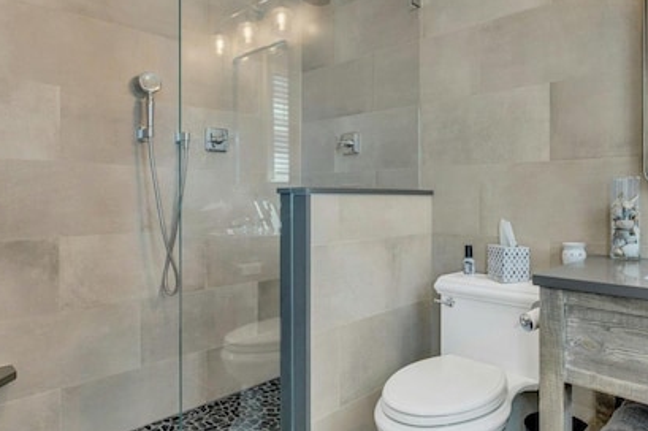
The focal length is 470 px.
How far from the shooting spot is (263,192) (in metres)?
2.06

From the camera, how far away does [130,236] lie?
2.34m

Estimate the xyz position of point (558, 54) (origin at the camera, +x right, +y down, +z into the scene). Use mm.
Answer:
(944, -647, 1737)

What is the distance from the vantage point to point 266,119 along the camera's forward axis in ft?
7.39

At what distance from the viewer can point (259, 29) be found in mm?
2244

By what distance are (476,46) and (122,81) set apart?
165 centimetres

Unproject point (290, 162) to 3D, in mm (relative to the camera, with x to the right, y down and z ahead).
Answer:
(-150, -262, 2296)

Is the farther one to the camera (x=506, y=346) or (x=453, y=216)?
(x=453, y=216)

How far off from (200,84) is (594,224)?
169cm

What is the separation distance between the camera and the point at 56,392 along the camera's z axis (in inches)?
84.8

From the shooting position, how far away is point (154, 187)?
2371mm

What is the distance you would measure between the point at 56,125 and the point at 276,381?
4.64 ft

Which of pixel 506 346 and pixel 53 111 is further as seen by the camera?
pixel 53 111

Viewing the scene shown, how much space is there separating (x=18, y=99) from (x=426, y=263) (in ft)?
6.13

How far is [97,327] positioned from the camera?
2.26 metres

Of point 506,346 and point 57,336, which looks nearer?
point 506,346

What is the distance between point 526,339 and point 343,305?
0.70m

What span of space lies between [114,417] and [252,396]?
763mm

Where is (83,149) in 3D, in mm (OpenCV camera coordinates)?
(-1042, -297, 2202)

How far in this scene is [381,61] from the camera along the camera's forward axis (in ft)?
7.94

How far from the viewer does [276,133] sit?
2.28 m
